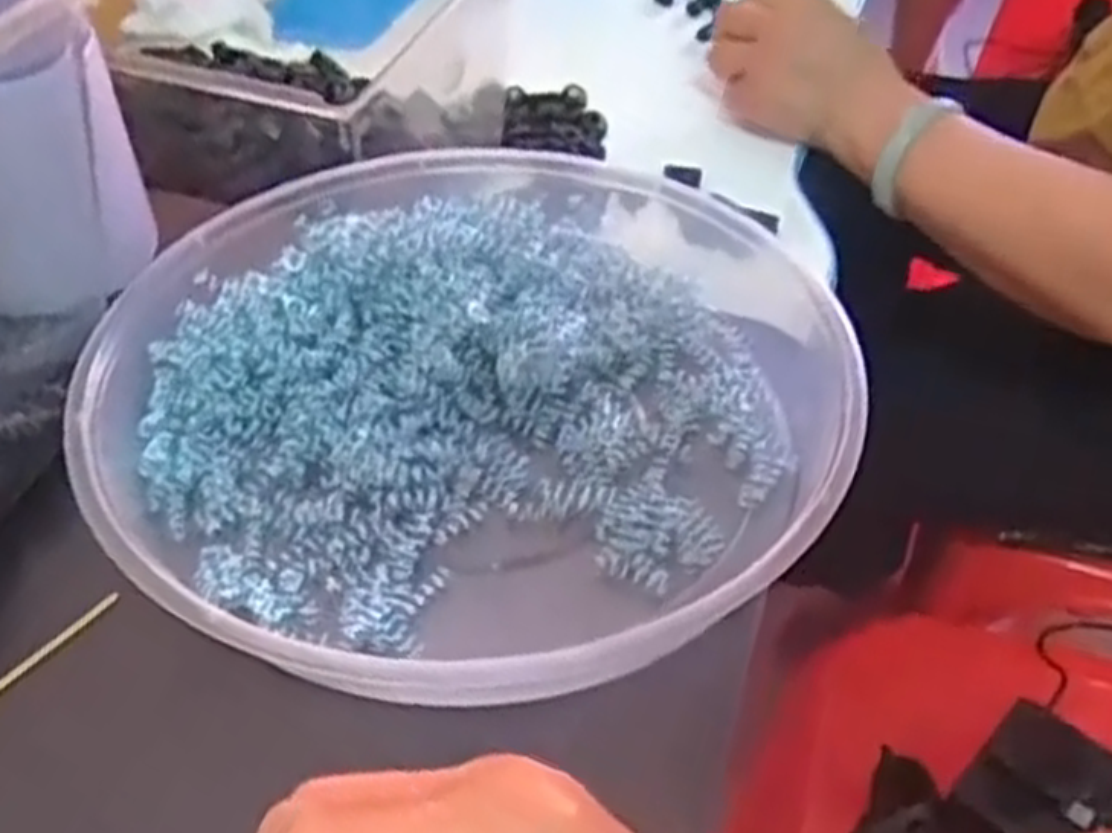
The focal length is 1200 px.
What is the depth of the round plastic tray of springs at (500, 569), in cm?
38.8
